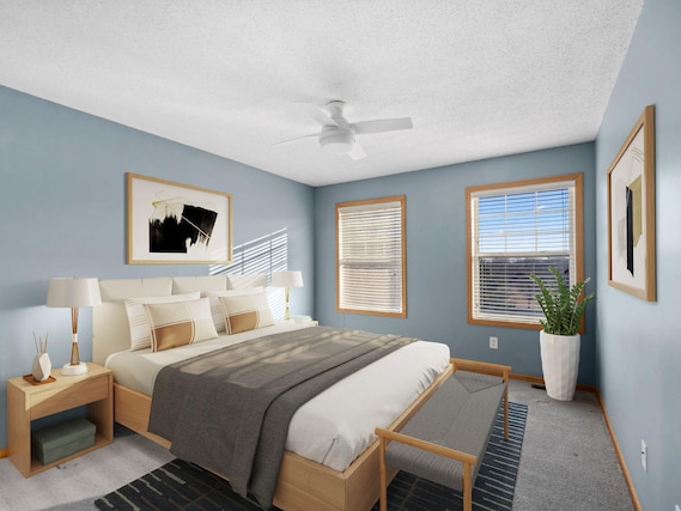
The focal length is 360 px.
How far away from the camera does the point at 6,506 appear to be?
2027mm

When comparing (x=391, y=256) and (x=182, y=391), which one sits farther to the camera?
(x=391, y=256)

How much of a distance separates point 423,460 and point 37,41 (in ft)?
10.2

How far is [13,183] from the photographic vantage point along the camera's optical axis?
8.59ft

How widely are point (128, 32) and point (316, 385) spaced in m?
2.29

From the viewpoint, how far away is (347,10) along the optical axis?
1.85m

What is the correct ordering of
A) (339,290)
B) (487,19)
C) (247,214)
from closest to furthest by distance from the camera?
(487,19) < (247,214) < (339,290)

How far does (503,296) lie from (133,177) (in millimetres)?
4218

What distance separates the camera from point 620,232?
2.44m

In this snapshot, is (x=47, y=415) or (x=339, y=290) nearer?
(x=47, y=415)

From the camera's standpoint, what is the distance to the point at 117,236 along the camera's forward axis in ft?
10.7

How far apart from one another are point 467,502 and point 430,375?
1188mm

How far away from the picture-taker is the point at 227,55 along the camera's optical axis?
2.22 m

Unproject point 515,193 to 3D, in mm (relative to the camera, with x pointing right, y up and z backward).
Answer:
(2059, 736, -4332)

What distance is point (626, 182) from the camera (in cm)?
223

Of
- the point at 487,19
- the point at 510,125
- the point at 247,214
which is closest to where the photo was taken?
the point at 487,19

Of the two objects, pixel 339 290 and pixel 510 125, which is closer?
pixel 510 125

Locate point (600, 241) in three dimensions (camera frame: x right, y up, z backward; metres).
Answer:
(2.46, 0.14, -3.50)

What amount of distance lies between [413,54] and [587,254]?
3.01 m

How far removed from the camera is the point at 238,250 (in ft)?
14.7

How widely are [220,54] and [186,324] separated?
84.1 inches

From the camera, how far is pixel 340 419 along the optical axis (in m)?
1.85

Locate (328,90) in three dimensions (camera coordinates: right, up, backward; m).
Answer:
(-0.09, 1.21, -2.66)
